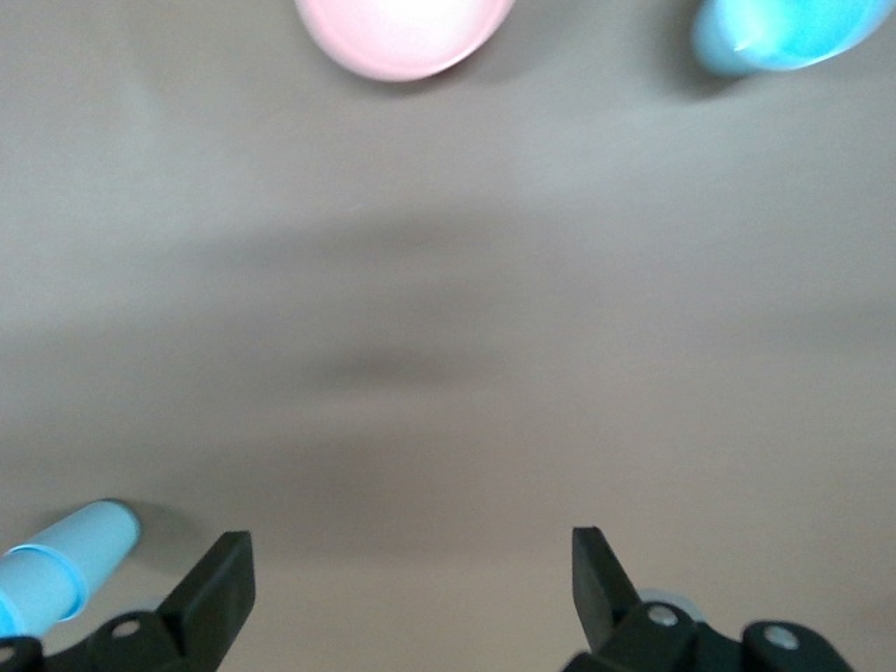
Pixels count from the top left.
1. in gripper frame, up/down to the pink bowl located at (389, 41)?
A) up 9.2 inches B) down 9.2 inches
A
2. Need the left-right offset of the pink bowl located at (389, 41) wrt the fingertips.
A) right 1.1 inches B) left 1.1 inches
B
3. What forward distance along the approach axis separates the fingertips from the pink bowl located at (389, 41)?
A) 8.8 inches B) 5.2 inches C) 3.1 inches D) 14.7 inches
A
